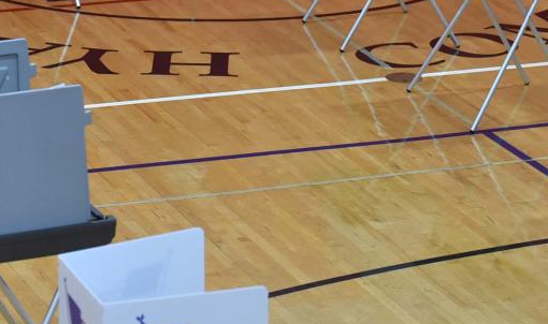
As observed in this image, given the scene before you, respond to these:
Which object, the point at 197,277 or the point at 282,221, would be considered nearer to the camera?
the point at 197,277

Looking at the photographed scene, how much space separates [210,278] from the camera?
13561 millimetres

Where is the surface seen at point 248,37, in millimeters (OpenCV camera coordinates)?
(-134, -663, 19076)

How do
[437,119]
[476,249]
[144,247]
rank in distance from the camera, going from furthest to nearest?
[437,119] → [476,249] → [144,247]

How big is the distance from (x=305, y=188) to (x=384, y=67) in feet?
10.3

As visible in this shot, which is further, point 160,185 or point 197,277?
point 160,185

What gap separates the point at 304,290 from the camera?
526 inches

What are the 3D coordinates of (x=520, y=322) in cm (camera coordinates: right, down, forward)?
(89, 58, 1294)

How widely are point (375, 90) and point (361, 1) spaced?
2837 millimetres

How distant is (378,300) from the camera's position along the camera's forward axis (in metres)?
13.2

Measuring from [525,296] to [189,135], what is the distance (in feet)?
10.9

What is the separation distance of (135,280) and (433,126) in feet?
24.6

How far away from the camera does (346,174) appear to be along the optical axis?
1553 cm

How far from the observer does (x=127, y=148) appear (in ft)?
52.5

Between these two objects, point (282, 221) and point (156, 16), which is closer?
point (282, 221)

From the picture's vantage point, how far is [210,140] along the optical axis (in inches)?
640

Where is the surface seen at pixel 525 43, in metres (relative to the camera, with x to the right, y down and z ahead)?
(1.34, -0.63, 19.15)

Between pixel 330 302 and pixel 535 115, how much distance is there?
13.5 feet

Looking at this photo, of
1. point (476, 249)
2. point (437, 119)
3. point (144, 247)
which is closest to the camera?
point (144, 247)

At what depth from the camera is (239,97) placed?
1736cm

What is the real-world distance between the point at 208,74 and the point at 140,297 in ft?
28.8

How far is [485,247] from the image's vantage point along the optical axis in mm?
14160

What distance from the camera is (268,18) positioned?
64.6 feet
